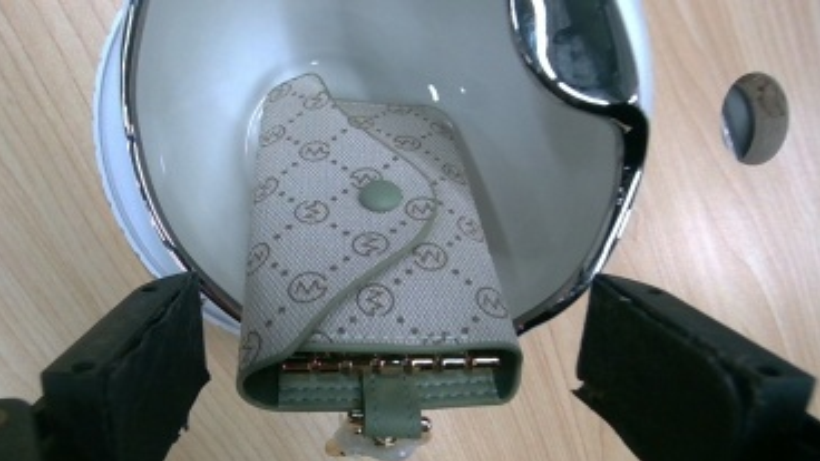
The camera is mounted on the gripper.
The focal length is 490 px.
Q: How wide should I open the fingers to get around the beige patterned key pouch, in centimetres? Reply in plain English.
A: The beige patterned key pouch has a width of 5.6 centimeters.
